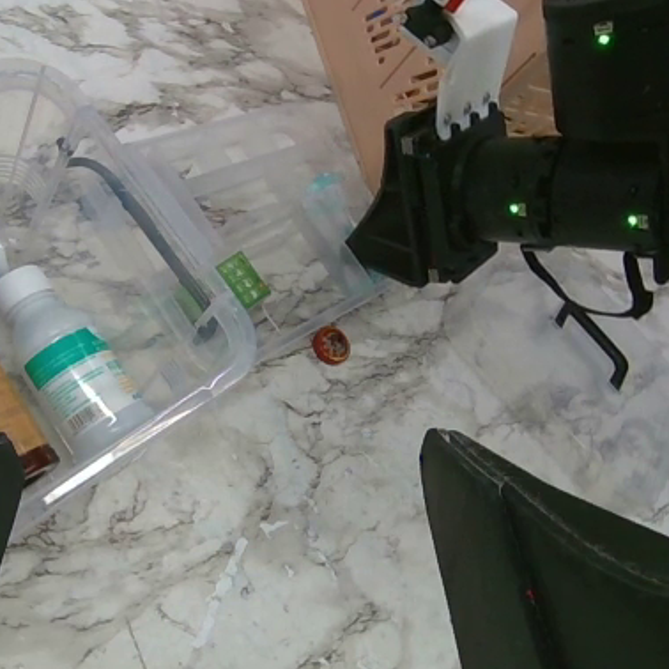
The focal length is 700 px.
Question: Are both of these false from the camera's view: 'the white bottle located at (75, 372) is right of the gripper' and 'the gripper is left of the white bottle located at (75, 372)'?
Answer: yes

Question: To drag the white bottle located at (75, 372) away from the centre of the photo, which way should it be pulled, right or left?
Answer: left

